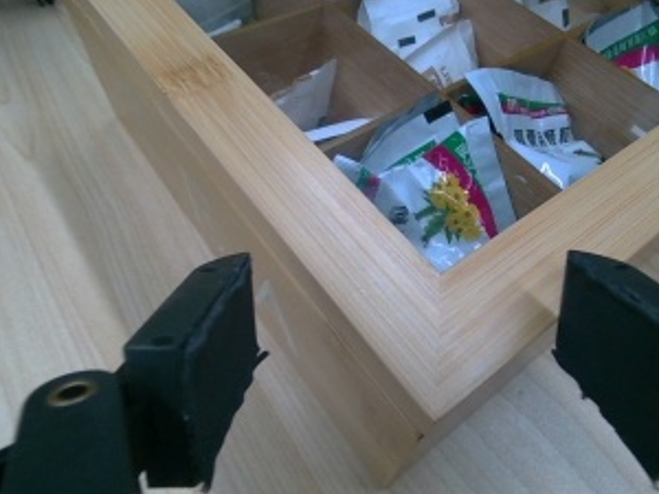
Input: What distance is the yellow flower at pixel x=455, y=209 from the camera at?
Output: 0.146 metres
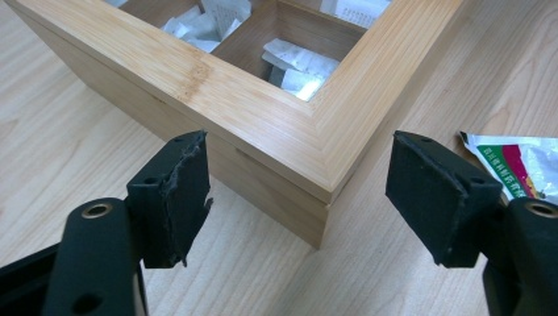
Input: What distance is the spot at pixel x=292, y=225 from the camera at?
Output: 0.149 metres
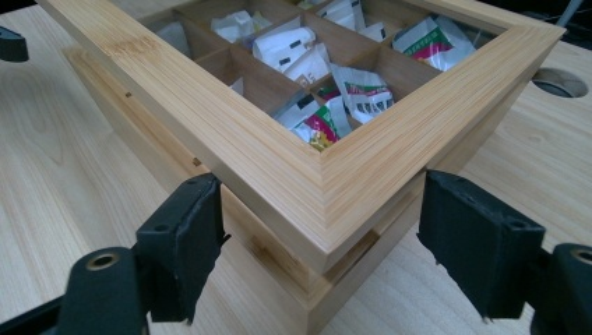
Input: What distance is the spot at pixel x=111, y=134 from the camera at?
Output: 0.253 metres
